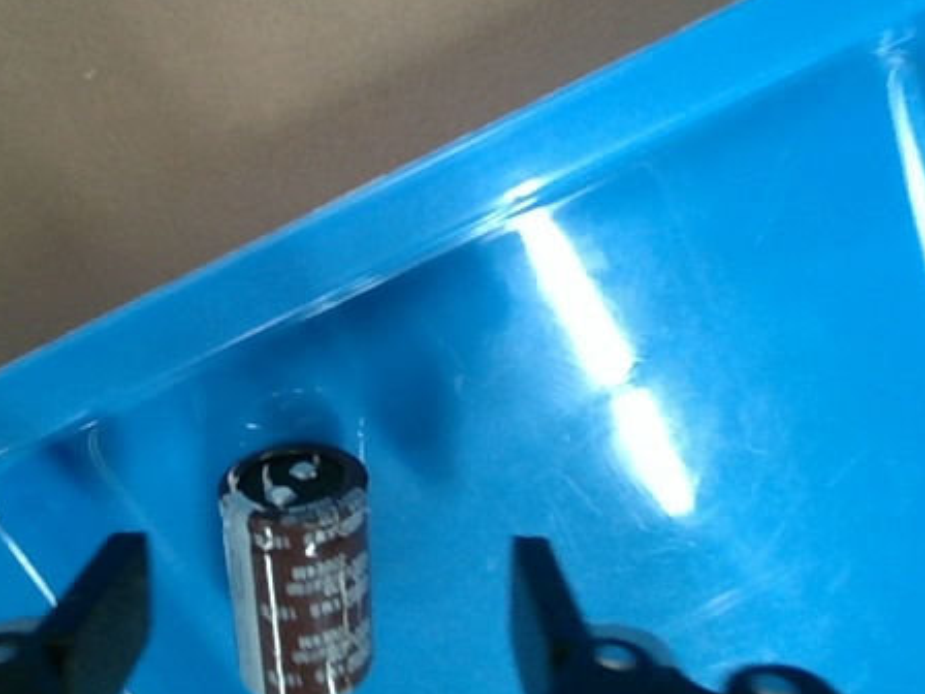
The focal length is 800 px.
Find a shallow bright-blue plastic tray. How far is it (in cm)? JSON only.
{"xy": [690, 325], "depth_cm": 16.9}
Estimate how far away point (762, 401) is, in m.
0.18
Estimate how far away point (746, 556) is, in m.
0.19
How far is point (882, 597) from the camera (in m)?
0.20
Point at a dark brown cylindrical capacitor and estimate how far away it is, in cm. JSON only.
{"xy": [292, 500], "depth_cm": 15.3}
